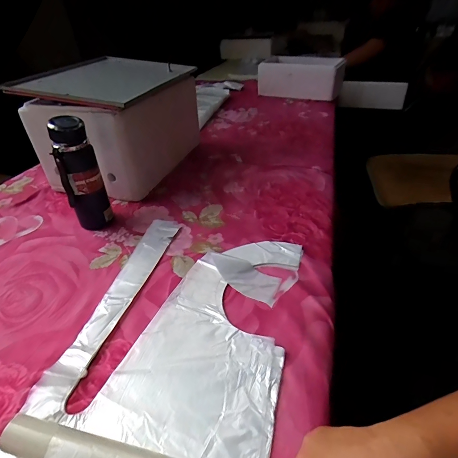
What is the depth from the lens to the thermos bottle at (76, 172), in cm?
68.9
